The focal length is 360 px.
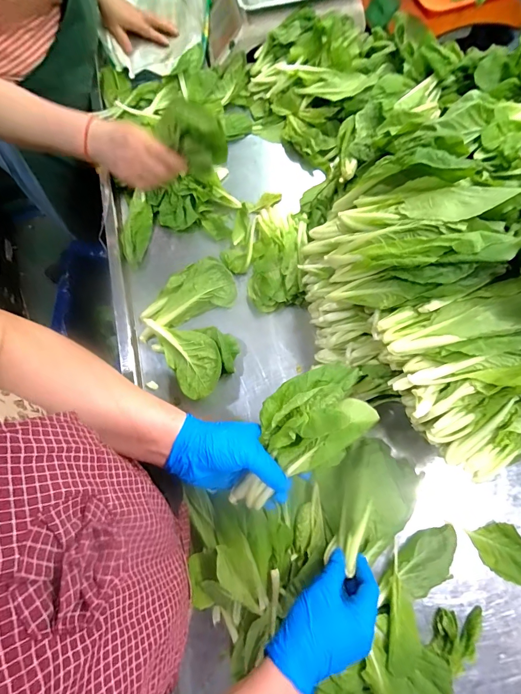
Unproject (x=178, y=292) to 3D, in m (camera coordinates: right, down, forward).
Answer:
(-0.132, -0.087, 0.583)

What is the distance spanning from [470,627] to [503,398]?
0.969 feet

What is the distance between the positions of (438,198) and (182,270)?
1.235 feet

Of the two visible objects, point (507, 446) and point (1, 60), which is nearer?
point (507, 446)

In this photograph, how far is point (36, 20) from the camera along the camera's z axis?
57.4cm

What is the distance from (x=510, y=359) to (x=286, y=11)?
727 mm

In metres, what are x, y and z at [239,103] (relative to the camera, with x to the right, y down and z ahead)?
(-0.041, -0.483, 0.718)

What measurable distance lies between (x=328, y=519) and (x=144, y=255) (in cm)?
50.5

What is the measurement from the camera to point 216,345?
0.542 meters

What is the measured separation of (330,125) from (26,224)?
1248 millimetres

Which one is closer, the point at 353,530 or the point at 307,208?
the point at 353,530

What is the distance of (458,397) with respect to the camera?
0.393 meters

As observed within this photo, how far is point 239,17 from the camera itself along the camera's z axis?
68.3 centimetres

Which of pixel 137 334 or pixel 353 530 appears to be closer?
pixel 353 530

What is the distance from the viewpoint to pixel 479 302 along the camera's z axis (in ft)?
1.283

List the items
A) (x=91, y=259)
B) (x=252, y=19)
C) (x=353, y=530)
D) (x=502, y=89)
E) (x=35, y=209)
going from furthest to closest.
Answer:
(x=35, y=209) → (x=91, y=259) → (x=252, y=19) → (x=502, y=89) → (x=353, y=530)

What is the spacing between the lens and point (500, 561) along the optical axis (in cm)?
47.6

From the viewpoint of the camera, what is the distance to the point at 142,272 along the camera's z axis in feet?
2.042

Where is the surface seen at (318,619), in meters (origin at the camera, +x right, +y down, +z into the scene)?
(0.057, 0.270, 0.359)

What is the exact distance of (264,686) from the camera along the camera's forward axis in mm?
324

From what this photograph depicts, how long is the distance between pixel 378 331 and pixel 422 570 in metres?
0.322

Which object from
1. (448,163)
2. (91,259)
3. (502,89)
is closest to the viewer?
(448,163)

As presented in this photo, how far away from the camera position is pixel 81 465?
0.834 feet
